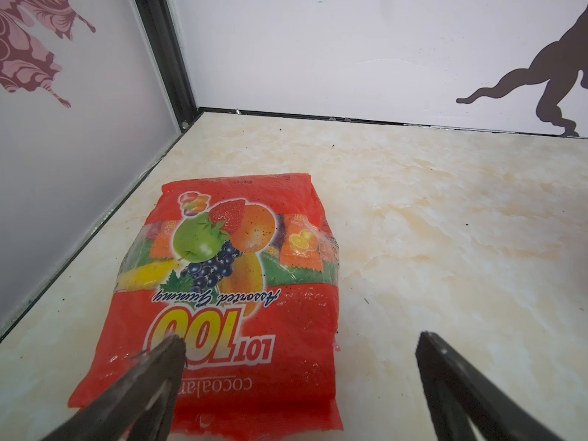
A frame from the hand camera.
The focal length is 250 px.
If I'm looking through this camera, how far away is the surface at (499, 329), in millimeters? about 179 millimeters
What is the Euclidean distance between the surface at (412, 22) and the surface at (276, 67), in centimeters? about 20.5 centimeters
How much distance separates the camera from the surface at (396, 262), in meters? about 0.219 meters
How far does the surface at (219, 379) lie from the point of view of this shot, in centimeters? about 12.7 centimeters
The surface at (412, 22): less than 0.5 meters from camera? yes
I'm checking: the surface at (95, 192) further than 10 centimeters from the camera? yes
